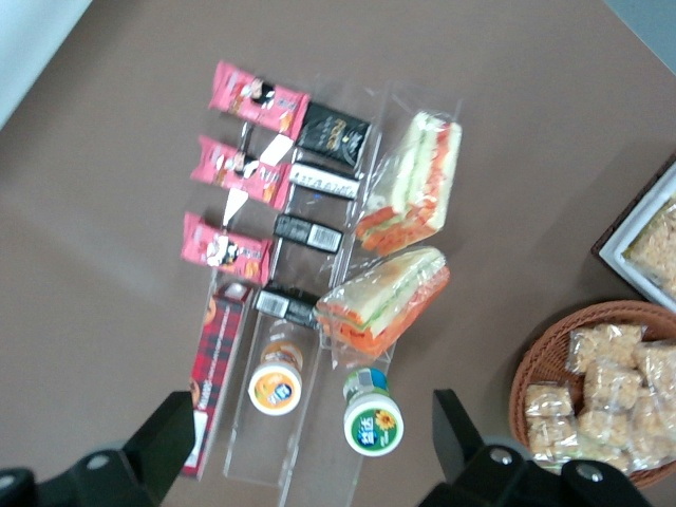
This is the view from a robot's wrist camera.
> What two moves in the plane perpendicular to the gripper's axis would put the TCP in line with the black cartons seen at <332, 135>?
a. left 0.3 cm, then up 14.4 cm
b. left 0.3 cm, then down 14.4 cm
a
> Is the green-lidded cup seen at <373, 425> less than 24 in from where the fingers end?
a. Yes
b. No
a
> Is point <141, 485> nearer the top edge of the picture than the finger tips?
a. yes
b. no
b
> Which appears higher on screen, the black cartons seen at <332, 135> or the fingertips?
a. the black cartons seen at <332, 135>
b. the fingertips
a
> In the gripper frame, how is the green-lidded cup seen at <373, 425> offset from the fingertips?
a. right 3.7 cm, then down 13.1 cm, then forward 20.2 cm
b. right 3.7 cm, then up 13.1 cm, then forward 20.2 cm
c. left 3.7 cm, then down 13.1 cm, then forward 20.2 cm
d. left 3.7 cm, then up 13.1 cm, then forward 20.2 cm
a
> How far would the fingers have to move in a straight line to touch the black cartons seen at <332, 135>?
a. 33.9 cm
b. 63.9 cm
a
